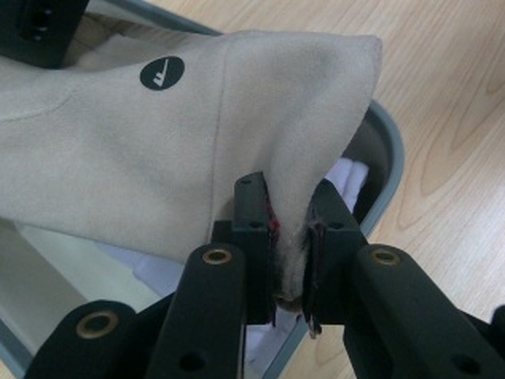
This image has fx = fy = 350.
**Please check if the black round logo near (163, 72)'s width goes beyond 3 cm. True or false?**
false

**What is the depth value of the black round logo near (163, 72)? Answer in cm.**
12.2

